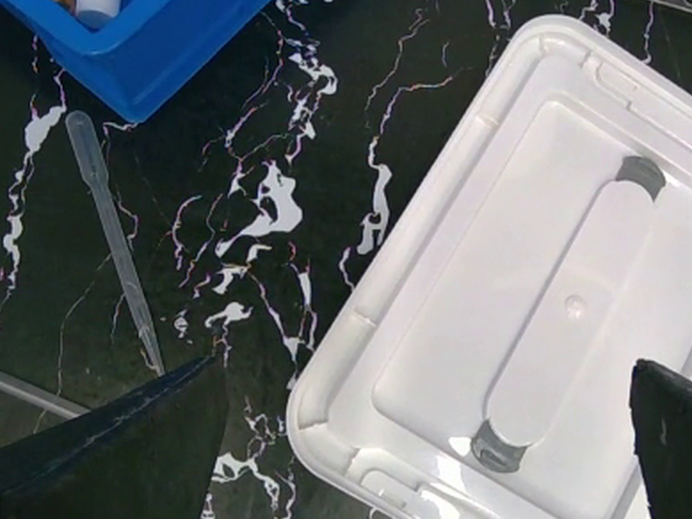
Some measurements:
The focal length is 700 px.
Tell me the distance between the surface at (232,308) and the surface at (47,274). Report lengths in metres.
About 0.091 meters
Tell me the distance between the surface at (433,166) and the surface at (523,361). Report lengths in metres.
About 0.117 meters
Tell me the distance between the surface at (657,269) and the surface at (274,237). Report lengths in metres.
About 0.217 meters
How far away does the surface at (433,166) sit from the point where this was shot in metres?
About 0.373 meters
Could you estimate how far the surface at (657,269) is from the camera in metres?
About 0.383 meters
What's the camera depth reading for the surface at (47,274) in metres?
About 0.363 meters
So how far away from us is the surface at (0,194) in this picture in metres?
About 0.370 meters
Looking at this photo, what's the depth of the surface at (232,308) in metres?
About 0.366 meters
